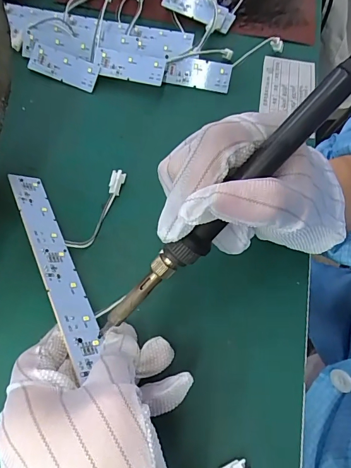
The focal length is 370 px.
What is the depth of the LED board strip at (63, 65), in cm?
34.1
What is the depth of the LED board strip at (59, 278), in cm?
24.4
